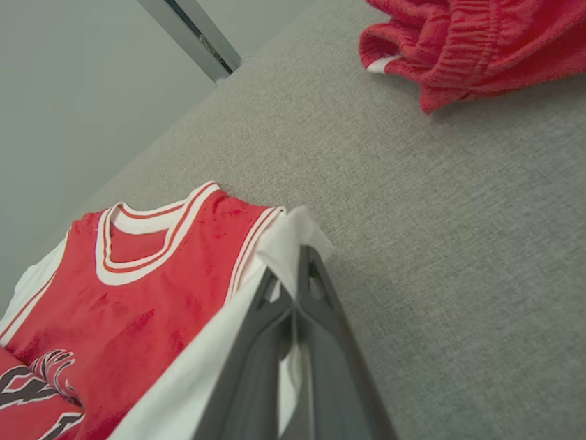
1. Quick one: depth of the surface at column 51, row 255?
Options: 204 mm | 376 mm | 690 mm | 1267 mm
376 mm
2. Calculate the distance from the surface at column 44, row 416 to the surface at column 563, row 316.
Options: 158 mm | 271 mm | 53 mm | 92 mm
271 mm
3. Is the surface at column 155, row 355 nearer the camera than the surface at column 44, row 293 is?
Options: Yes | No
Yes
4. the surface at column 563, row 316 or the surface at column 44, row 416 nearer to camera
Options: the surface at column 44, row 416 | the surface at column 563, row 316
the surface at column 563, row 316
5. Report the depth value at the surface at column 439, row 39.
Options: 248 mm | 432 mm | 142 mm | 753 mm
142 mm
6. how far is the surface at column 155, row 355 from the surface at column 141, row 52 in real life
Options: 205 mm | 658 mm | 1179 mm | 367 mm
658 mm
